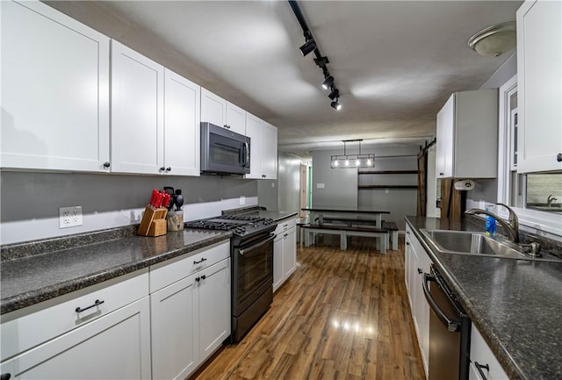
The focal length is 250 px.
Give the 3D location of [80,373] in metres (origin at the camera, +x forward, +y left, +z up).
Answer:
(1.02, 0.83, -0.76)

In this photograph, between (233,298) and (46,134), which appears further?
(233,298)

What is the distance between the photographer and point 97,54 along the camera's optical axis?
1.39 metres

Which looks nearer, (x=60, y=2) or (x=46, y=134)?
(x=46, y=134)

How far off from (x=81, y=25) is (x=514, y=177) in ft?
10.5

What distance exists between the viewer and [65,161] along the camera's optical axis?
1.25m

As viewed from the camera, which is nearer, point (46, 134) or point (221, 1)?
point (46, 134)

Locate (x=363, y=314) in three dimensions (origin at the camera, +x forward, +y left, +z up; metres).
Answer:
(2.53, -0.85, -1.29)

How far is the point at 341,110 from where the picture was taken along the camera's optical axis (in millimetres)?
3486

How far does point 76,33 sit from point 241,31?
93 centimetres

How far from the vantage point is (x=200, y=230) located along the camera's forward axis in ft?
6.81

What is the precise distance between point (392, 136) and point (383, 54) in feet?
12.1

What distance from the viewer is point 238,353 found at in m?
1.94

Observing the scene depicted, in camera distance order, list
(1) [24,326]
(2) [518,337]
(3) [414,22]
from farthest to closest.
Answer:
1. (3) [414,22]
2. (1) [24,326]
3. (2) [518,337]

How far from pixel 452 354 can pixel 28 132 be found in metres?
2.11

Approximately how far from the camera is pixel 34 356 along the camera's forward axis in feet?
2.90

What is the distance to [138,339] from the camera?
4.12 feet

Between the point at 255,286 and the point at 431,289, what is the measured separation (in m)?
1.47

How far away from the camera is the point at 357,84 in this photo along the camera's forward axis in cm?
261

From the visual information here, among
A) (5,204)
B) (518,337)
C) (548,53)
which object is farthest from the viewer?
(5,204)

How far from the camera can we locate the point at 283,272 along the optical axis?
3.11 meters

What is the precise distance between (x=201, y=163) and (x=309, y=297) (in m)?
1.98

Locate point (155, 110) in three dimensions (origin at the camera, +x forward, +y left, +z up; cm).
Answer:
(178, 90, 58)
